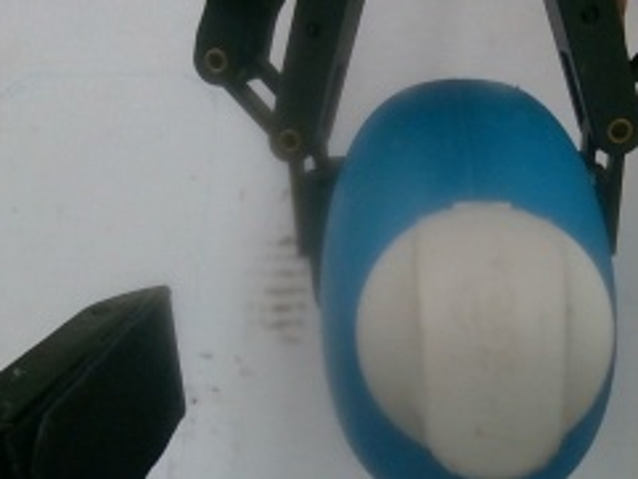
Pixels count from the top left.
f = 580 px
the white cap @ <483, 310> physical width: 1.4 inches
